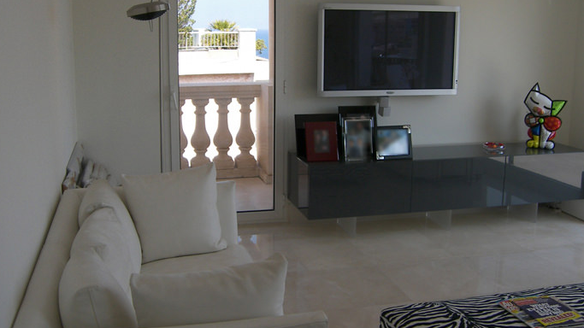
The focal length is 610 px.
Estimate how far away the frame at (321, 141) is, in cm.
458.6
